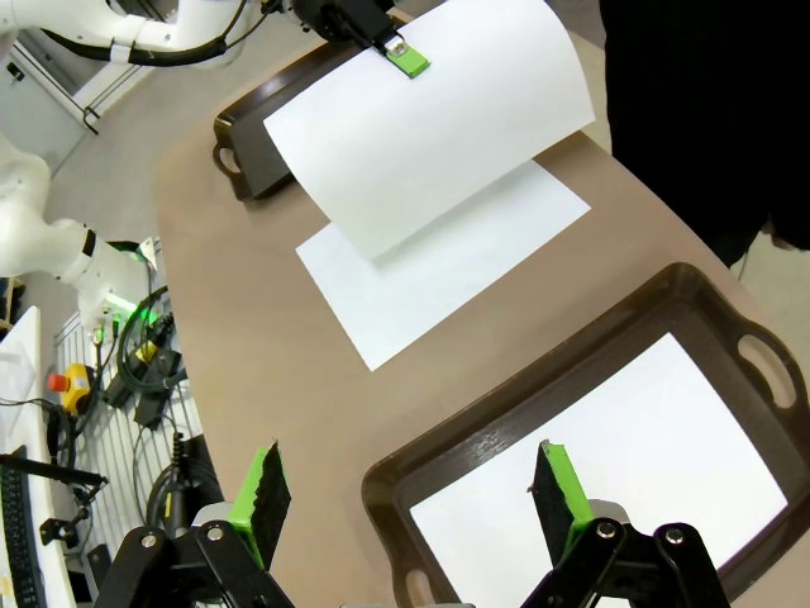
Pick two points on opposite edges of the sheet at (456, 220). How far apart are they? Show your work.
Real size ≈ 29.9 cm
Edge pixels: (333, 310), (535, 164)
Apparent size = √((535 − 333)² + (310 − 164)²) = 249 px
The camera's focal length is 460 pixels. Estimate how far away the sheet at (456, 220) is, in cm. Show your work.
Distance from the camera = focal length × real size ÷ apparent size = 460 × 29.9 ÷ 249 = 55.2 cm
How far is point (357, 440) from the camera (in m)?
0.452
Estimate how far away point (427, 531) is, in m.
0.388
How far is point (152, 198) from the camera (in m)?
2.372
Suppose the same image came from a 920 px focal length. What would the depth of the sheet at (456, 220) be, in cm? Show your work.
Distance from the camera = focal length × real size ÷ apparent size = 920 × 29.9 ÷ 249 = 110.5 cm
